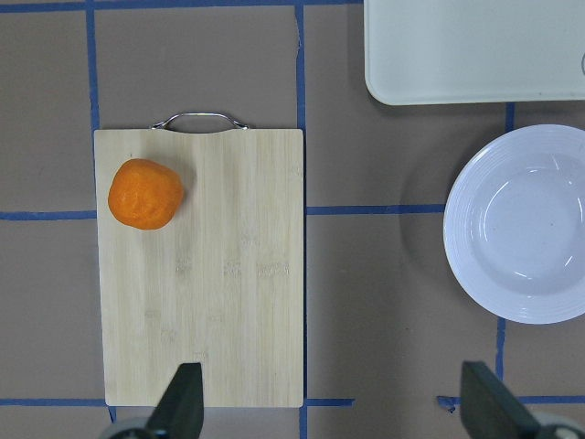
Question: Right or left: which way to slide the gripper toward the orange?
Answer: left

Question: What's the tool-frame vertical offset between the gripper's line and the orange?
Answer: 54 millimetres up

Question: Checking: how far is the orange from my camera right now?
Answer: 424 millimetres

